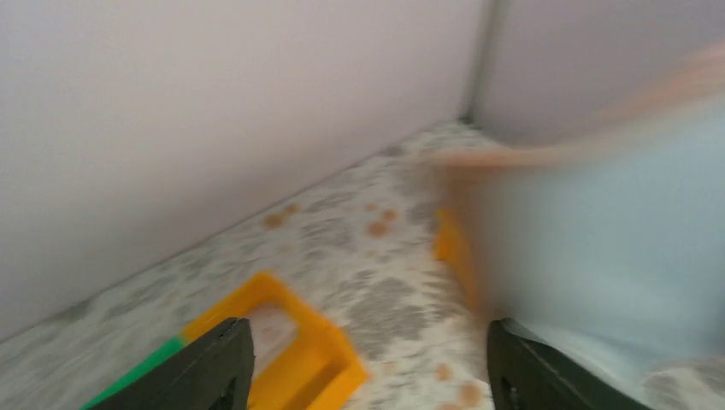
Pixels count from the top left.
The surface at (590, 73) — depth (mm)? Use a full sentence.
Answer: The surface at (590, 73) sits 677 mm from the camera.
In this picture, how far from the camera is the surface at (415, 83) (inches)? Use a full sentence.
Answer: The estimated depth of the surface at (415, 83) from the camera is 29.2 in.
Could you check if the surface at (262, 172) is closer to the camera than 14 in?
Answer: No
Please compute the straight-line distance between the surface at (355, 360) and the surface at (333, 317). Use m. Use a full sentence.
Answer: The surface at (333, 317) lies at a distance from the surface at (355, 360) of about 0.100 m.
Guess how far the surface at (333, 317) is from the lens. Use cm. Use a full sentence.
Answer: Relative to the camera, the surface at (333, 317) sits at a depth of 51.5 cm.
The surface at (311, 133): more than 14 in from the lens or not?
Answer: Yes
